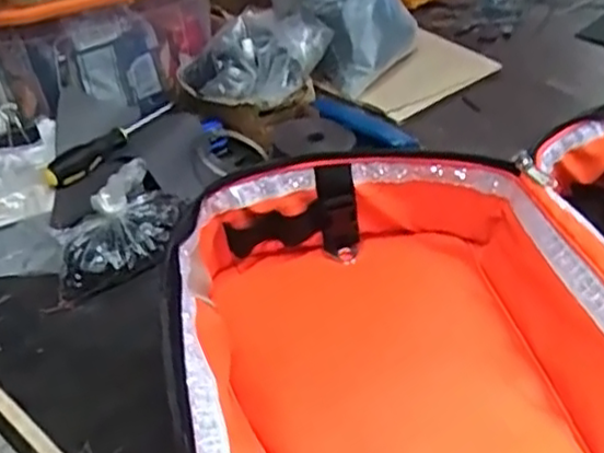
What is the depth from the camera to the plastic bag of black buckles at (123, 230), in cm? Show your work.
Edges: (162, 191), (62, 300)
Actual size parallel to the image plane ≈ 15.3 cm
Apparent size = sqrt((162 - 62)^2 + (300 - 191)^2) = 148 px
Focal length ≈ 730 px
Distance from the camera = focal length * actual size / apparent size = 730 * 15.3 / 148 = 75.5 cm
